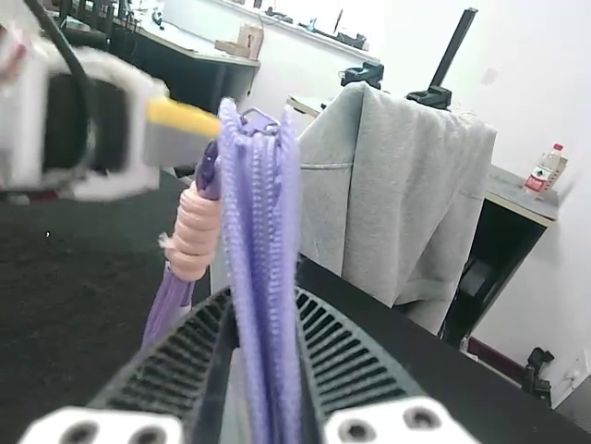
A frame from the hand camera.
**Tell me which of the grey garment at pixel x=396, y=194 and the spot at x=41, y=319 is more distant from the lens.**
The grey garment at pixel x=396, y=194.

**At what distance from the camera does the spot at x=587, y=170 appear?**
130.6 cm.

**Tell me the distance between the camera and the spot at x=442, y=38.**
166.2 cm.

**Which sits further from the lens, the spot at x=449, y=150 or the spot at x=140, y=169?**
The spot at x=449, y=150.

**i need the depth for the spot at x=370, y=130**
53.4 cm.

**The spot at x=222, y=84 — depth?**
226.7 cm.

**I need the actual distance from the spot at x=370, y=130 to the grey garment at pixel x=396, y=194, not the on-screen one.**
10.1 cm.

